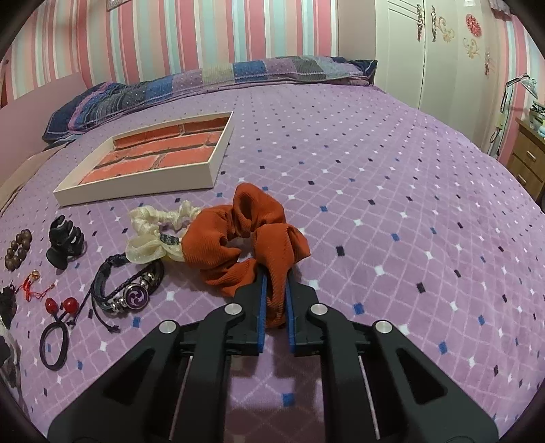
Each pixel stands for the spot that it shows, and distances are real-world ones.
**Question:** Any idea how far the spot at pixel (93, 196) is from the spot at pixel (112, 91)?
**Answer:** 154.0 cm

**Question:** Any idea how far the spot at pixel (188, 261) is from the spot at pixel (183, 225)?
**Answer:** 7.0 cm

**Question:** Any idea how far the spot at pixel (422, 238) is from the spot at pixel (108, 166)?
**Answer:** 52.6 cm

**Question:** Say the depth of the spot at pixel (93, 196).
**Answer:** 23.6 cm

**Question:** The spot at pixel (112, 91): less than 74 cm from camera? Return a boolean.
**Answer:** false

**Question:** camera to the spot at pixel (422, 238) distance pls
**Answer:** 15.8 cm

